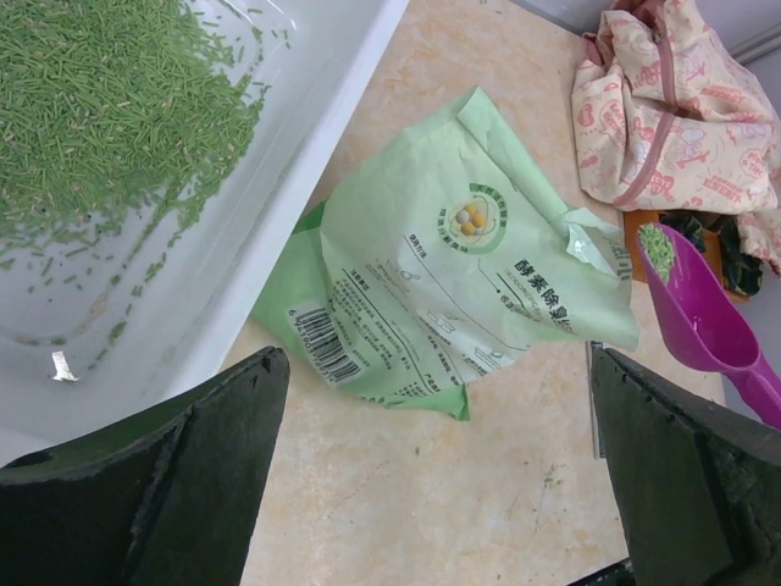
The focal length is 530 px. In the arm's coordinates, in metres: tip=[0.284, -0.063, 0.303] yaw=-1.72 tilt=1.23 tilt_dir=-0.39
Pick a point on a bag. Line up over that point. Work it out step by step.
Bag: pixel (446, 267)
Where the gripper would land: (213, 413)
Offset right in the picture ≈ 0.102 m
Offset up in the picture ≈ 0.089 m
Picture right, in the arm's axes = (cos(yaw), sin(yaw)) = (cos(-1.72), sin(-1.72)) = (-0.149, -0.989)
Picture up, in the arm's axes = (-sin(yaw), cos(yaw)) = (0.989, -0.149)
Move = offset right * picture right + offset up * picture up = 0.102 * (-0.149, -0.989) + 0.089 * (0.989, -0.149) = (0.073, -0.114) m
New position = tip + move = (0.284, -0.063) + (0.073, -0.114) = (0.357, -0.177) m
Length of the move = sqrt(0.073^2 + (-0.114)^2) = 0.135 m
Already lined up (within 0.02 m)? 0.135 >= 0.02, so no
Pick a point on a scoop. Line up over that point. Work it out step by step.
Scoop: pixel (712, 342)
Where the gripper would land: (213, 413)
Offset right in the picture ≈ 0.286 m
Offset up in the picture ≈ 0.050 m
Picture right, in the arm's axes = (cos(yaw), sin(yaw)) = (cos(-1.72), sin(-1.72)) = (-0.149, -0.989)
Picture up, in the arm's axes = (-sin(yaw), cos(yaw)) = (0.989, -0.149)
Move = offset right * picture right + offset up * picture up = 0.286 * (-0.149, -0.989) + 0.050 * (0.989, -0.149) = (0.007, -0.290) m
New position = tip + move = (0.284, -0.063) + (0.007, -0.290) = (0.291, -0.353) m
Length of the move = sqrt(0.007^2 + (-0.290)^2) = 0.290 m
Already lined up (within 0.02 m)? 0.290 >= 0.02, so no
